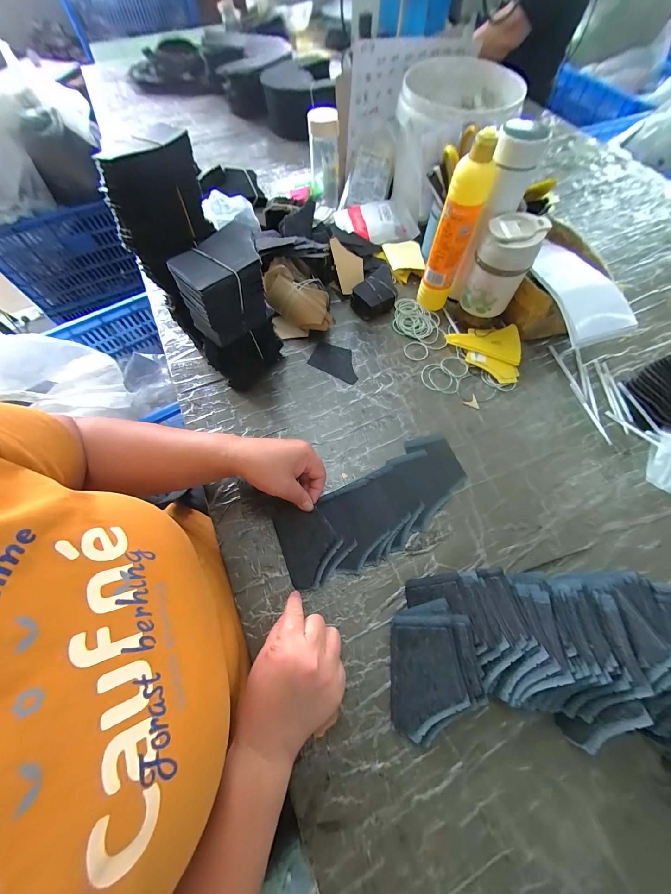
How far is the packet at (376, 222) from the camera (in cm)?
62.4
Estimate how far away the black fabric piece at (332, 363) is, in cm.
50.6
